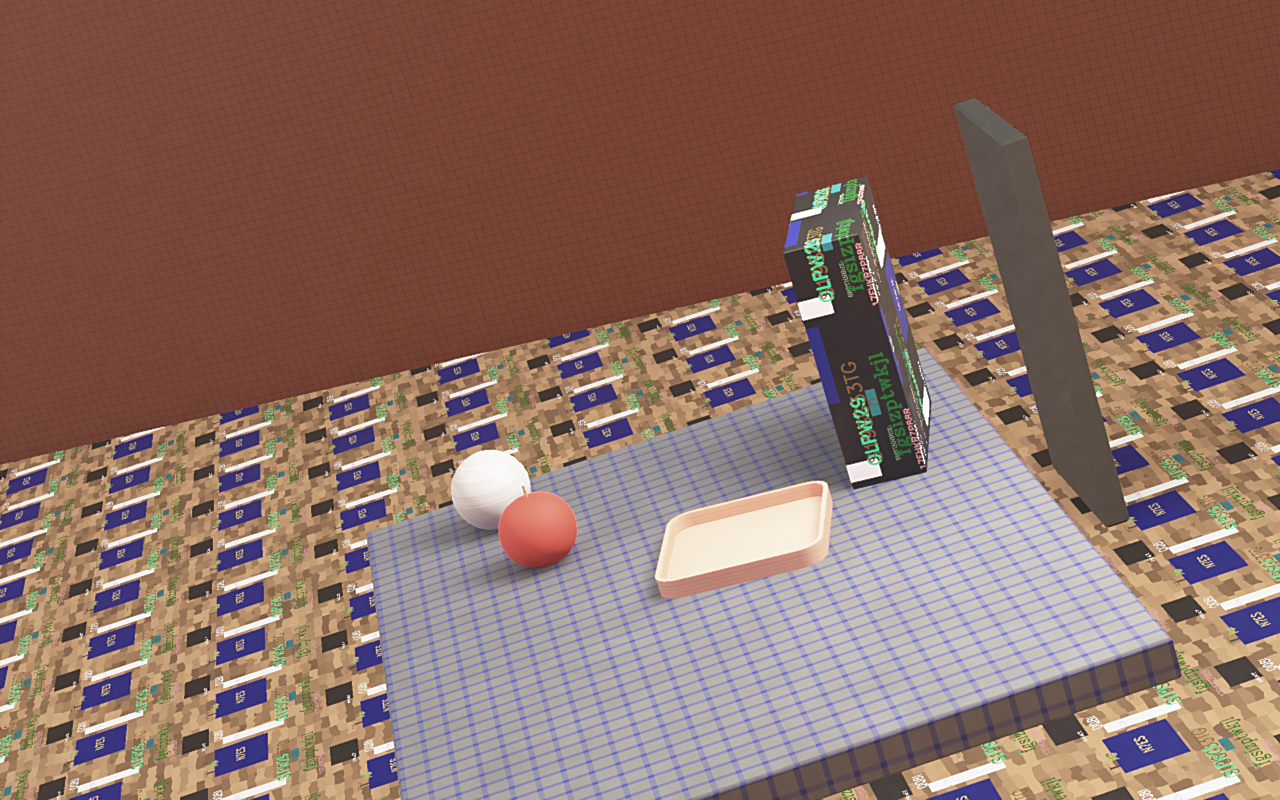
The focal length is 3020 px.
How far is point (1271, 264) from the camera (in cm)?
459.2
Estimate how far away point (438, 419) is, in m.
5.12
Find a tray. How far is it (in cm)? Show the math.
Pixel: (745, 540)
Edge pixels: (659, 560), (830, 519)
Size in pixels = sqrt((830 - 659)^2 + (560 - 519)^2) = 176 px
Physical size: about 14.1 cm
Depth = focal length * physical size / size in pixels = 3020 * 14.1 / 176 = 241.9 cm
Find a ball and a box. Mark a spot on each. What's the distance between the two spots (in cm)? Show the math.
Ball: at (487, 487), depth: about 250.4 cm
Box: at (859, 333), depth: about 233.4 cm
Difference across the image: about 32.1 cm
Depth difference = 250.4 - 233.4 = 17.0 cm
Straight-line distance = sqrt(difference across the image^2 + depth difference^2) = sqrt(32.1^2 + 17.0^2) = 36.3 cm
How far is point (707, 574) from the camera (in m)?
2.27
